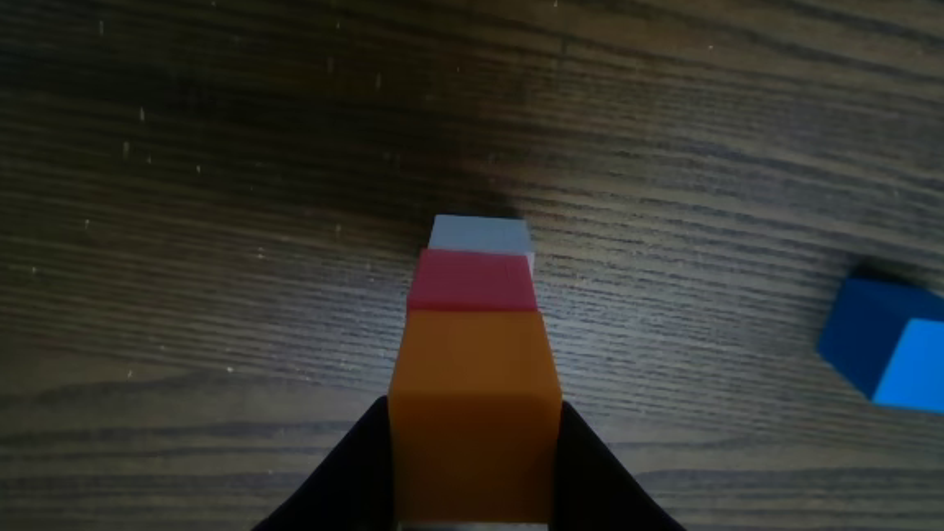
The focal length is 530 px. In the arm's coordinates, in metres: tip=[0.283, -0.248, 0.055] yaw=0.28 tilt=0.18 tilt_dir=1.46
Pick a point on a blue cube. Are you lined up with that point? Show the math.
Blue cube: at (913, 349)
Where the gripper would land: (468, 433)
Error right in the picture: about 0.114 m
Error up in the picture: about -0.006 m, after correcting for the viewing angle (in raw pixels, the point is above the landing spot)
Picture right, in the arm's axes = (cos(yaw), sin(yaw)) = (cos(0.28), sin(0.28)) = (0.961, 0.276)
Picture up, in the arm's axes = (-sin(yaw), cos(yaw)) = (-0.276, 0.961)
Move = error right * picture right + error up * picture up = 0.114 * (0.961, 0.276) + (-0.006) * (-0.276, 0.961) = (0.111, 0.026) m
Target = tip + move = (0.283, -0.248) + (0.111, 0.026) = (0.394, -0.222) m
Distance to move = sqrt(0.111^2 + 0.026^2) = 0.114 m
Lined up (within 0.02 m)? 0.114 >= 0.02, so no
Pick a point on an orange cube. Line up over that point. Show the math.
Orange cube: at (476, 394)
Where the gripper would land: (468, 433)
Error right in the picture: about 0.001 m
Error up in the picture: about 0.015 m
Picture right, in the arm's axes = (cos(yaw), sin(yaw)) = (cos(0.28), sin(0.28)) = (0.961, 0.276)
Picture up, in the arm's axes = (-sin(yaw), cos(yaw)) = (-0.276, 0.961)
Move = error right * picture right + error up * picture up = 0.001 * (0.961, 0.276) + 0.015 * (-0.276, 0.961) = (-0.003, 0.015) m
Target = tip + move = (0.283, -0.248) + (-0.003, 0.015) = (0.280, -0.233) m
Distance to move = sqrt((-0.003)^2 + 0.015^2) = 0.015 m
Already lined up (within 0.02 m)? 0.015 < 0.02, so yes
